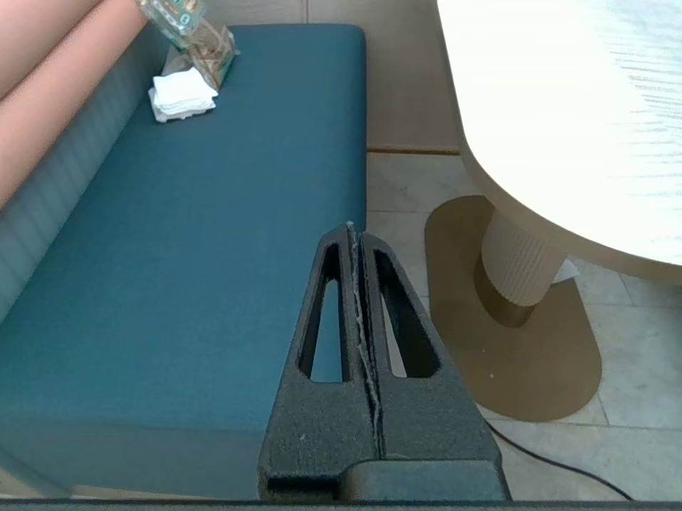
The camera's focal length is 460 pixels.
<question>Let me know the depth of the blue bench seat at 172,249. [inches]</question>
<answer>About 29 inches.</answer>
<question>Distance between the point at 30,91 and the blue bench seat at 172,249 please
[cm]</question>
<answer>About 31 centimeters.</answer>
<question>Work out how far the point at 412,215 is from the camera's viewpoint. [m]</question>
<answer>About 1.50 meters.</answer>
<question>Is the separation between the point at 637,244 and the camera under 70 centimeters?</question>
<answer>Yes.</answer>
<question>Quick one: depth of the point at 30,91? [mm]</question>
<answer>About 649 millimeters.</answer>
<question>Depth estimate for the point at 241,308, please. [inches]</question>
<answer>About 26 inches.</answer>
